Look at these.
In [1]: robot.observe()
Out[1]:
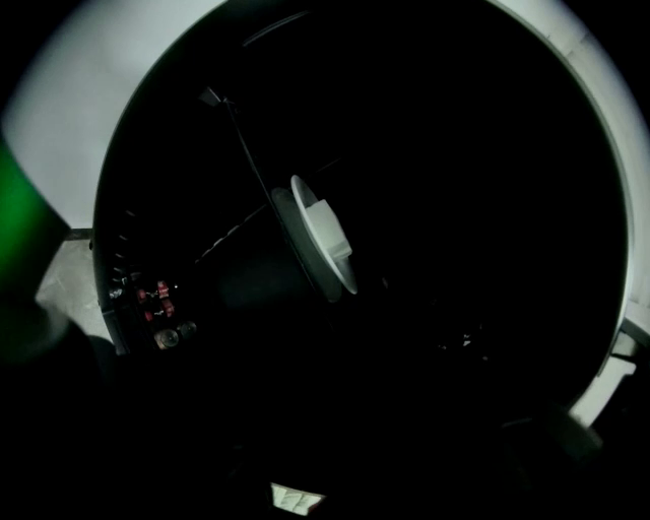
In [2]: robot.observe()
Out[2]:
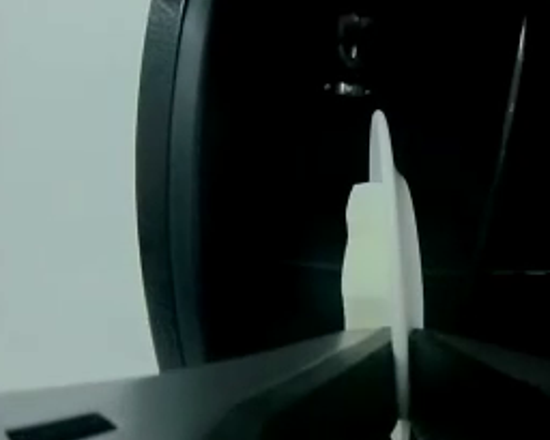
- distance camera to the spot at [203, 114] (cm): 16
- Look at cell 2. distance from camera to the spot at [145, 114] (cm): 16
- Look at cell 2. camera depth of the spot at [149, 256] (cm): 19
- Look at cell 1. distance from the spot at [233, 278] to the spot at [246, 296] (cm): 6
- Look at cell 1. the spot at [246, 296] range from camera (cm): 36
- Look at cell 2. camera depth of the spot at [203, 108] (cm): 16
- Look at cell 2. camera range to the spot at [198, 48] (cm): 15
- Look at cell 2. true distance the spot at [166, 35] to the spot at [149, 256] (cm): 11
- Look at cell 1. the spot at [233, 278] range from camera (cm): 37
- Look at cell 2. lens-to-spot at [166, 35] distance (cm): 15
